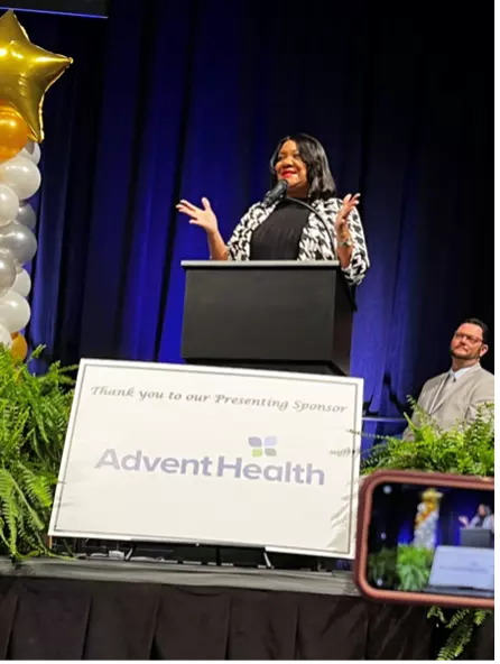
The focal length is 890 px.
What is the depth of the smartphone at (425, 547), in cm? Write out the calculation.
Edges: (356, 539), (495, 539)
Actual size parallel to the image plane ≈ 13.6 cm
Apparent size = 495 − 356 = 139 px
Depth = focal length × actual size / apparent size = 890 × 13.6 / 139 = 87.1 cm
